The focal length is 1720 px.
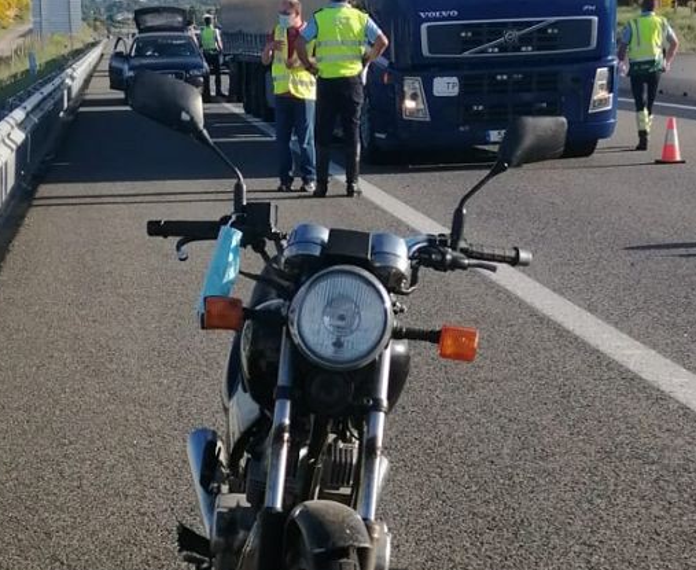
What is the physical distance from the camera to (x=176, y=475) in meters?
6.58

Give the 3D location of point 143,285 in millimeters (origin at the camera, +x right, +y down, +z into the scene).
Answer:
(-1361, 1, 11448)

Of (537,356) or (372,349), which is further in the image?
(537,356)

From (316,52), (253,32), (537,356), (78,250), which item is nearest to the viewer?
(537,356)

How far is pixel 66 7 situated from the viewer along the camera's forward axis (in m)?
68.9

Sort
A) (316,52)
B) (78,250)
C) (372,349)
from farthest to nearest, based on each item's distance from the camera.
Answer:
(316,52)
(78,250)
(372,349)

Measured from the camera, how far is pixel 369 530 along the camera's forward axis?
11.8ft

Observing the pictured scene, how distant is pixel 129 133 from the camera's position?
89.1 feet

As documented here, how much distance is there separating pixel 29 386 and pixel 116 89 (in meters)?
39.7

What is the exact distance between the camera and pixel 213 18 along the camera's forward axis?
155 feet

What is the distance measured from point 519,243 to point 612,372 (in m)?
4.54

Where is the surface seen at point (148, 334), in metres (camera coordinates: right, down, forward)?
(-1.11, 0.28, 9.62)

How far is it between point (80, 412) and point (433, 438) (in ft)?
5.45

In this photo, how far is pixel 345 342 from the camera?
3.70 meters

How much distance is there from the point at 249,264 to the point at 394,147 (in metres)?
7.39

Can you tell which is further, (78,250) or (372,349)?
(78,250)

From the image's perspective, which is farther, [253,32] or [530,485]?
[253,32]

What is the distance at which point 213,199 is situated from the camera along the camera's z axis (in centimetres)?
1640

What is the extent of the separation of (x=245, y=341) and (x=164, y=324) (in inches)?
226

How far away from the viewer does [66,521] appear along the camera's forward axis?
5958 millimetres

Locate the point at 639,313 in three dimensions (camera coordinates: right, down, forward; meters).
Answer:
(1.63, 0.16, 9.73)

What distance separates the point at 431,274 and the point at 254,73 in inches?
750

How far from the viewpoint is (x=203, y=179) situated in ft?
60.7
